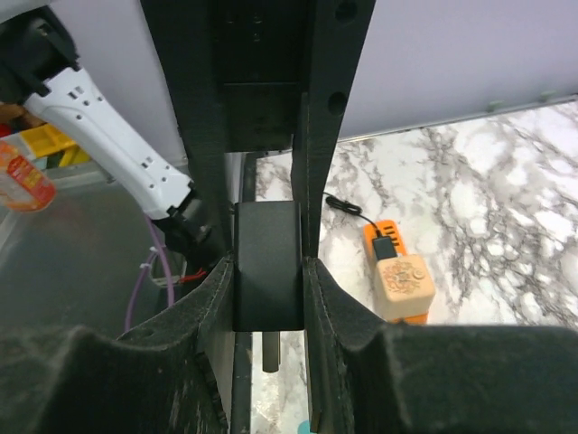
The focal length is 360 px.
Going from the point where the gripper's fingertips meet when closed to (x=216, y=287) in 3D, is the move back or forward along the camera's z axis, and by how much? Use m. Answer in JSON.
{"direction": "back", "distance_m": 0.042}

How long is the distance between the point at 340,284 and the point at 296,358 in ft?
0.402

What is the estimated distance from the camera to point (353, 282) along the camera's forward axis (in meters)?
0.517

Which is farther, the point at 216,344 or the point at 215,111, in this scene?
the point at 215,111

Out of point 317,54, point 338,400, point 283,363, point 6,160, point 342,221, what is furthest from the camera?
point 6,160

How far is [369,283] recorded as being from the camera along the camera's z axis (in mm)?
511

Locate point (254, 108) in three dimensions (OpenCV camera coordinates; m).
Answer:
(-0.018, -0.054, 0.172)

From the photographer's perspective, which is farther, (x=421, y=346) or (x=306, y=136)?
(x=306, y=136)

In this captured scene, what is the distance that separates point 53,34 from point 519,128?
0.724 m

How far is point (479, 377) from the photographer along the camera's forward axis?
30 mm

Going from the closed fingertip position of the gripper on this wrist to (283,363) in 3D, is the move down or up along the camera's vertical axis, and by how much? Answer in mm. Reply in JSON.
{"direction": "down", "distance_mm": 170}

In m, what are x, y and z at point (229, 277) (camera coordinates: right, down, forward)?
(-0.021, 0.019, 0.120)

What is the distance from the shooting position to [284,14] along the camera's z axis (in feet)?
0.426

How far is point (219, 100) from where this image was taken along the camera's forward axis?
0.439ft

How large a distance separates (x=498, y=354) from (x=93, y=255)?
2.403ft

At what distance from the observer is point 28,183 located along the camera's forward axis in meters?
0.718

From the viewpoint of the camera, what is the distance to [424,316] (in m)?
0.434

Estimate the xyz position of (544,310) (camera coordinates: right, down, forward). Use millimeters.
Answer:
(317, 114, 440)

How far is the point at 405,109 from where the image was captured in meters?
0.727

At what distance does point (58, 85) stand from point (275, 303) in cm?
38.3

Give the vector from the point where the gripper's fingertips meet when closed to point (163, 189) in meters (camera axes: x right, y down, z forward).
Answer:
(-0.158, -0.058, 0.304)

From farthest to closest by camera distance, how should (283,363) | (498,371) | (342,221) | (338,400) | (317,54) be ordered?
(342,221) → (283,363) → (317,54) → (338,400) → (498,371)

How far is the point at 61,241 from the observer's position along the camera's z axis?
693mm

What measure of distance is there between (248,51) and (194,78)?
0.029 metres

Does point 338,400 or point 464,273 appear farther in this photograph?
point 464,273

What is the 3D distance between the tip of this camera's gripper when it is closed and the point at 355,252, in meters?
0.413

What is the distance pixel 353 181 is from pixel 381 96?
7.69 inches
